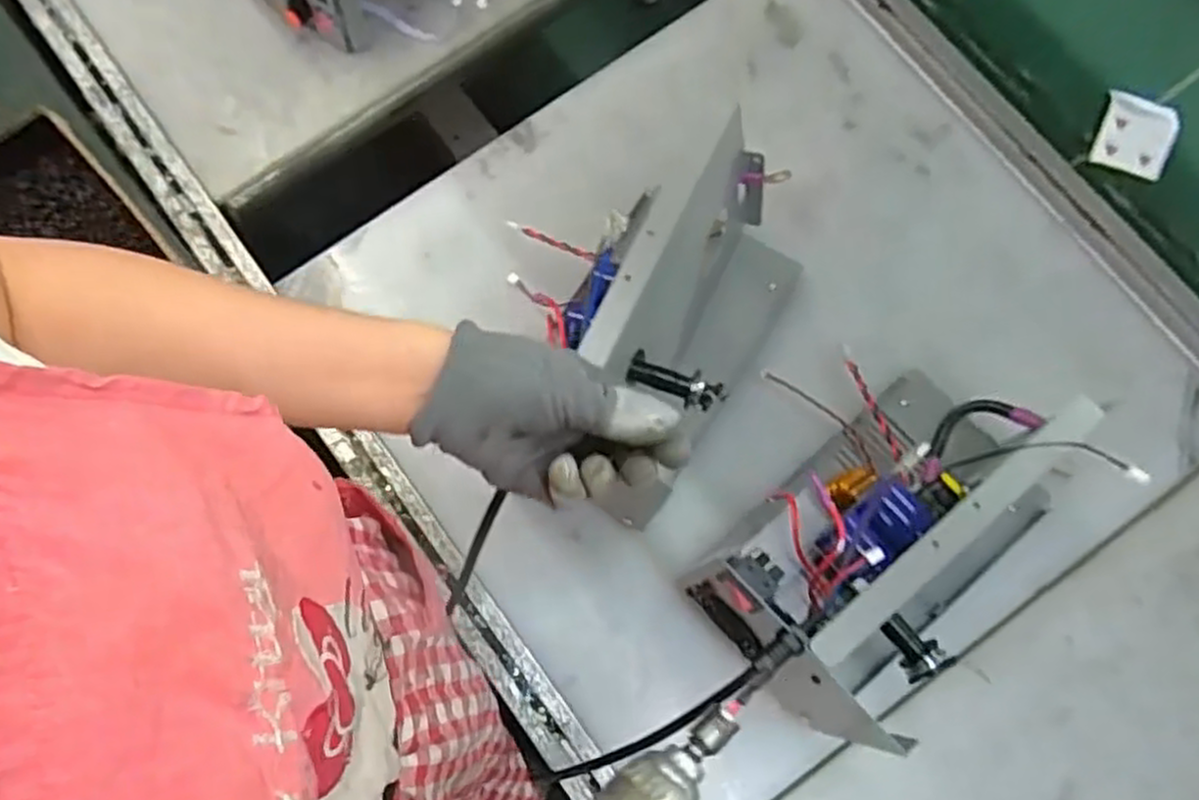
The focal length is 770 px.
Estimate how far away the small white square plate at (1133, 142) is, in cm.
69.3
